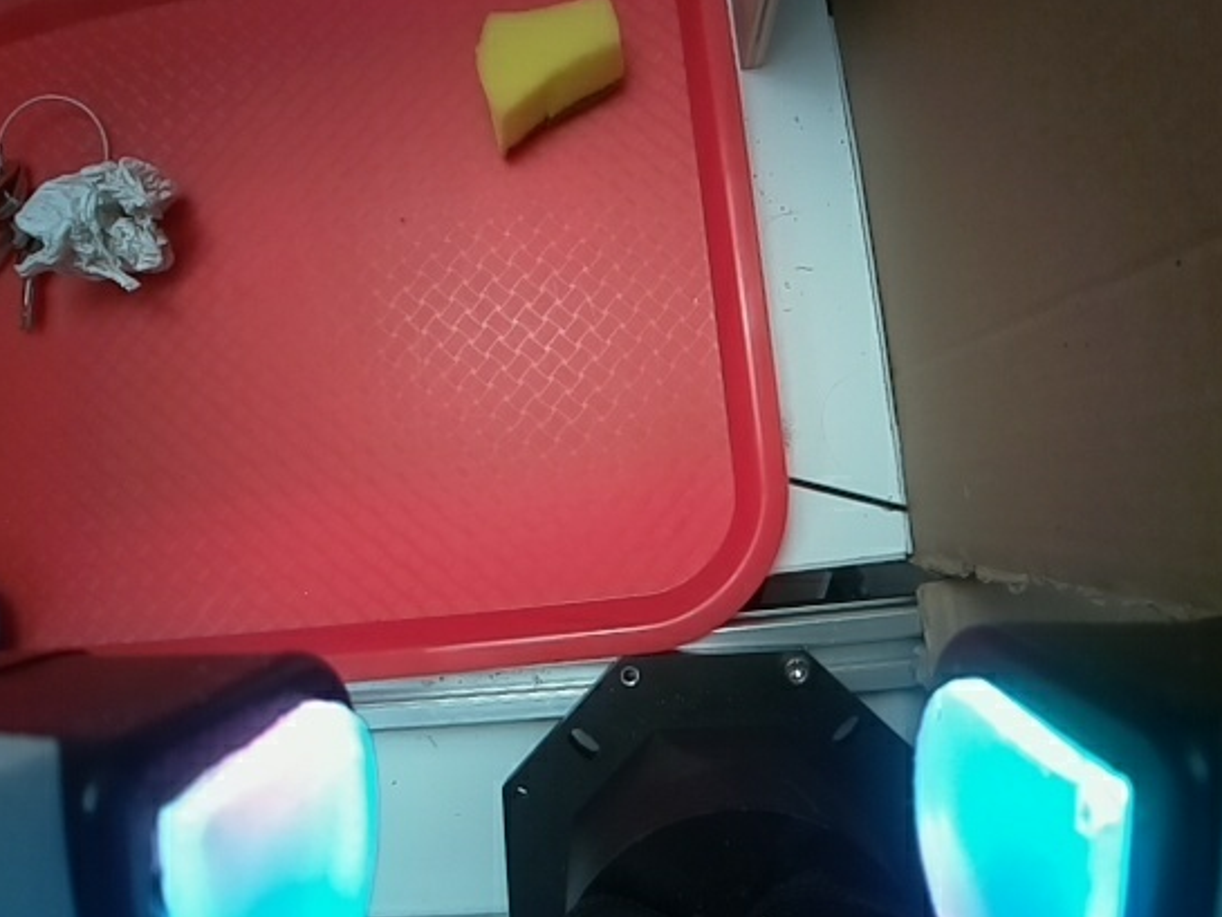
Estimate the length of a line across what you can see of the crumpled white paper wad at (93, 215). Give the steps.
Physical span ≈ 4.4 cm
Edge pixels: (87, 167), (101, 278)
Apparent span = √((101 − 87)² + (278 − 167)²) = 112 px
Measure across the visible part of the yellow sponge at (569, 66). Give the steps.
Physical span ≈ 5.5 cm
Edge pixels: (482, 88), (623, 53)
Apparent span = √((623 − 482)² + (88 − 53)²) = 145 px
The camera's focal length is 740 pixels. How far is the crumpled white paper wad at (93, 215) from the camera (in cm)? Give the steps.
Distance = focal length × physical span / apparent span = 740 × 4.4 / 112 = 29.1 cm
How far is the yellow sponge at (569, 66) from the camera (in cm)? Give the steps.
Distance = focal length × physical span / apparent span = 740 × 5.5 / 145 = 28.1 cm
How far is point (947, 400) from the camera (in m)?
0.244
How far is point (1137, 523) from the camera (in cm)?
15.8
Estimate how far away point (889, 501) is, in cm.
28.7
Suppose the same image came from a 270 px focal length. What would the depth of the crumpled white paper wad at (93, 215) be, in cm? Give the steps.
Distance = focal length × physical span / apparent span = 270 × 4.4 / 112 = 10.6 cm
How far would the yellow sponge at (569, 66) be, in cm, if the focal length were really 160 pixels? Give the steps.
Distance = focal length × physical span / apparent span = 160 × 5.5 / 145 = 6.1 cm
